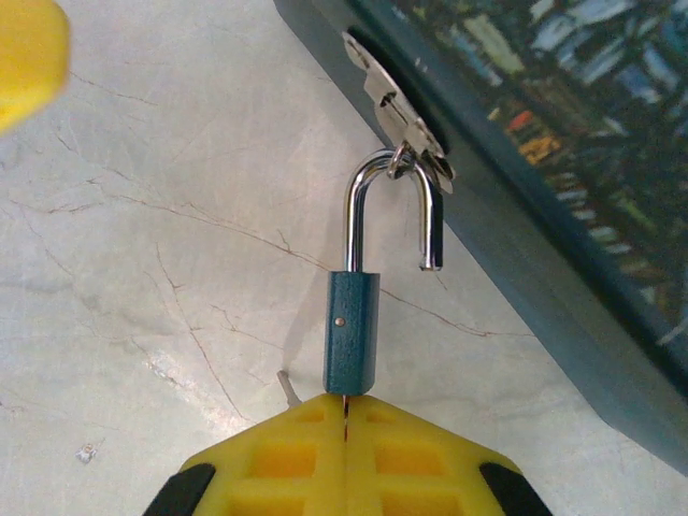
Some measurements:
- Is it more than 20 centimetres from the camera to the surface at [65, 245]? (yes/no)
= no
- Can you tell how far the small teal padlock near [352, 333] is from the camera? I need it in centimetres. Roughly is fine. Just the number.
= 8
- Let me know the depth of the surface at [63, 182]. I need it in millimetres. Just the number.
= 147
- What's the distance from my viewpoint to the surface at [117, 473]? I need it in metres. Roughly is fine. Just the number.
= 0.13
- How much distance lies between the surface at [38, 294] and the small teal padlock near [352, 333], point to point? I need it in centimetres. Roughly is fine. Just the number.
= 12
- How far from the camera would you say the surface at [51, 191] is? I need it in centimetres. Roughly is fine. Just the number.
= 15
